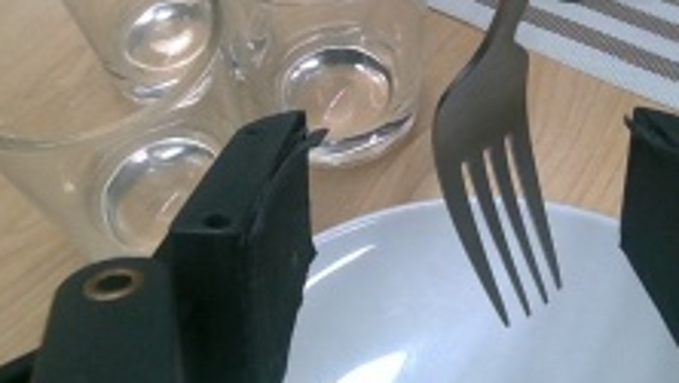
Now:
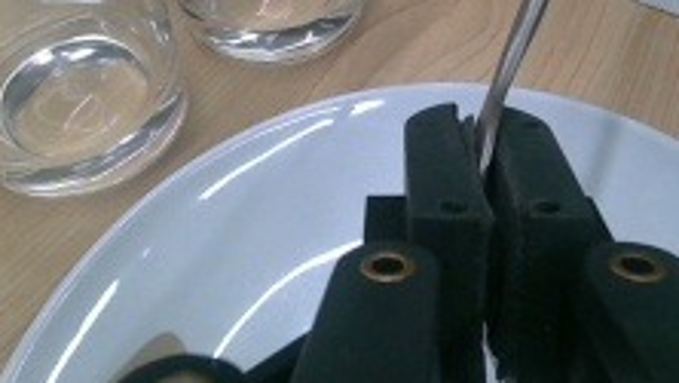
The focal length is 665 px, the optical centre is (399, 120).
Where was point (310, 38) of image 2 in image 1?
[373, 140]
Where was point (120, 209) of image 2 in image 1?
hidden
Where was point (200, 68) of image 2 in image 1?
hidden
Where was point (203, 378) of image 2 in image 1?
on the gripper
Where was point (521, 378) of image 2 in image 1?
on the gripper
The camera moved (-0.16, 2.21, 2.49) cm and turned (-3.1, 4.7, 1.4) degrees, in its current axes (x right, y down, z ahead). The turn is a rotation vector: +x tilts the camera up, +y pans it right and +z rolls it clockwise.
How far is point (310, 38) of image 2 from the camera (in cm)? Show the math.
Match in image 1: (373, 140)
Lens distortion: small
With the camera's turn undone = (373, 140) rotated by (3.1, -4.7, -1.4) degrees = (318, 105)
Disparity in y = 105 - 38 = 67 px
Pixels from centre = 105 - 120 = -15 px
Depth = (focal length * move down - pixels from centre * move ahead) / disparity = (665 * 2.21 - (-15) * 2.49) / 67 = (1469.65 - (-37.35)) / 67 = 1507 / 67 = 22.5 cm
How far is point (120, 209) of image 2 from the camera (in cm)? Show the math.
Match in image 1: hidden, so can't triangulate
Estimated depth ~ 18.6 cm
